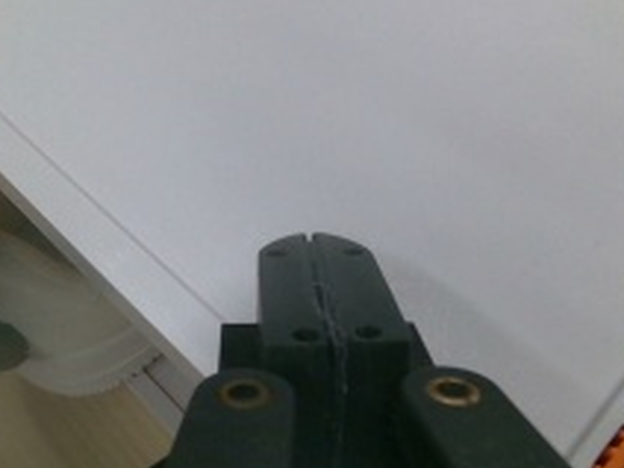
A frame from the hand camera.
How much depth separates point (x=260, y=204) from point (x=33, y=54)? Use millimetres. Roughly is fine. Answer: approx. 29 mm
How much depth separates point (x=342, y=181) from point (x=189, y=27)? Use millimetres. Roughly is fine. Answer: approx. 41 mm
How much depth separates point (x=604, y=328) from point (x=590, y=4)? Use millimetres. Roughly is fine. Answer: approx. 68 mm
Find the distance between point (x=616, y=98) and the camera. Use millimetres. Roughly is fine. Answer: approx. 146 mm
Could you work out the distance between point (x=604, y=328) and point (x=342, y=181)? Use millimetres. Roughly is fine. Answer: approx. 53 mm
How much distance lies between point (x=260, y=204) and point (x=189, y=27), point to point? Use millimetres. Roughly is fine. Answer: approx. 64 mm
